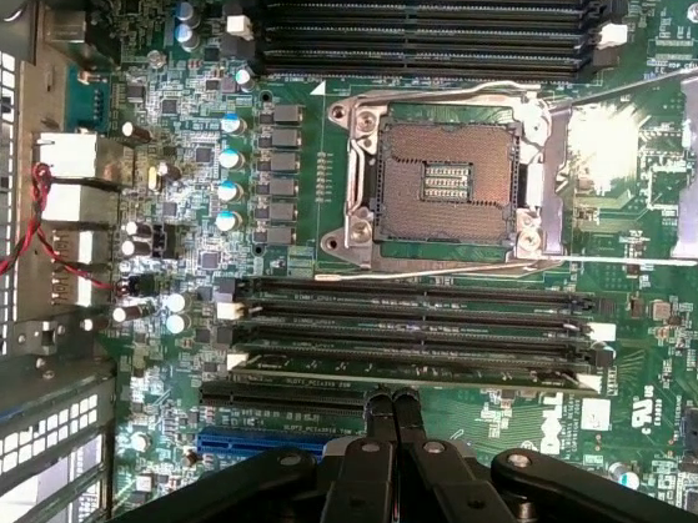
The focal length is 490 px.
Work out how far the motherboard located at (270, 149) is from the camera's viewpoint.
About 213 mm.
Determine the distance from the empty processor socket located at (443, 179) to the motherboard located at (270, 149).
About 75 mm.
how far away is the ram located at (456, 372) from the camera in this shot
About 203 mm.
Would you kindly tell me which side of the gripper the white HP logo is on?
The logo says Dell, not HP.
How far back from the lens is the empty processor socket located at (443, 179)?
About 206 mm.
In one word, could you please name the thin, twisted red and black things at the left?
Wires
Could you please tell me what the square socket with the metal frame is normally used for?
It holds a processor and connects it to the motherboard.
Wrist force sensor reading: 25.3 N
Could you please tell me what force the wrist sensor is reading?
The wrist force sensor is reading 25.3 N.
